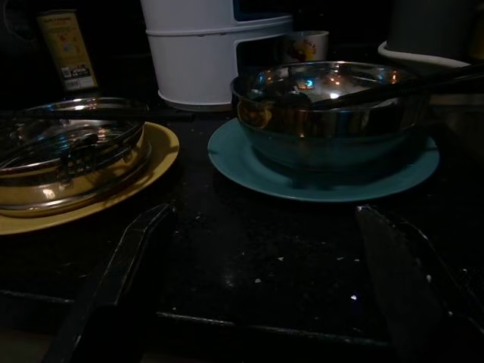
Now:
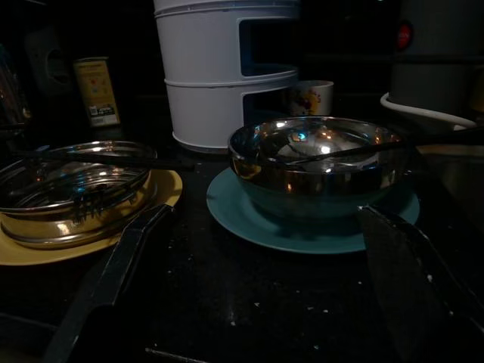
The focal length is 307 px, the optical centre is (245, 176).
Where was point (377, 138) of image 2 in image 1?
[394, 77]
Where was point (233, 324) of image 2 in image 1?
[257, 280]
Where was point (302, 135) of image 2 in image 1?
[309, 82]
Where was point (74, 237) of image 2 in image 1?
[63, 201]
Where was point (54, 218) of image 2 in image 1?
[38, 181]
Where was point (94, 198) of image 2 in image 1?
[83, 154]
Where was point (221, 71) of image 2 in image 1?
[210, 16]
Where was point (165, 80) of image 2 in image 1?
[147, 31]
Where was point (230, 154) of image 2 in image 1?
[234, 101]
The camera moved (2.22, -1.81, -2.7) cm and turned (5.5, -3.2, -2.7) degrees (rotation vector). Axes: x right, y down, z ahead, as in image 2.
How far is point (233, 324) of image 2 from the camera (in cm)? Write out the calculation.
Same point in image 1: (257, 280)
Lens distortion: small
Corrected for the turn = (257, 280) rotated by (-5.5, 3.2, 2.7) degrees = (269, 315)
Shift in x = 269 - 233 = 36 px
Pixels from centre = 269 - 245 = 24 px
Depth = (focal length × move right - pixels from centre × move ahead) / shift = (307 × 2.22 - 24 × (-2.7)) / 36 = (681.54 - (-64.8)) / 36 = 746.34 / 36 = 20.7 cm
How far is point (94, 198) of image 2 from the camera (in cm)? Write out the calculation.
Same point in image 1: (83, 154)
Lens distortion: small
Corrected for the turn = (83, 154) rotated by (-5.5, 3.2, 2.7) degrees = (105, 177)
Shift in y = 177 - 198 = -21 px
Pixels from centre = 177 - 176 = 1 px
Depth = (focal length × move down - pixels from centre × move ahead) / shift = (307 × (-1.81) - 1 × (-2.7)) / (-21) = (-555.67 - (-2.7)) / (-21) = -552.97 / (-21) = 26.3 cm
